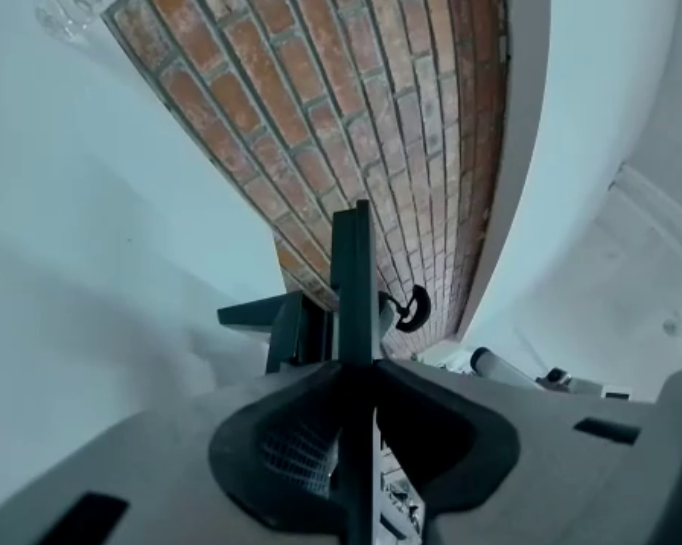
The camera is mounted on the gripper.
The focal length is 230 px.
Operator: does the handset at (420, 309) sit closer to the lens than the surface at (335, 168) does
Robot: No.
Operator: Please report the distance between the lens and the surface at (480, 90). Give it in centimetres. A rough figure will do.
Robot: About 40 centimetres.
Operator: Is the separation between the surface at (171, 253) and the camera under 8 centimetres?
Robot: No.
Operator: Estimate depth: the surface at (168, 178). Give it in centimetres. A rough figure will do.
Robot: Estimated at 22 centimetres.
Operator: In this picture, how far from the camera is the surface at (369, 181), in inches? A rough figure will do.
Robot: Maybe 20 inches.
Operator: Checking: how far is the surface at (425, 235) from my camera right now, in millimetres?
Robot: The surface at (425, 235) sits about 773 millimetres away.
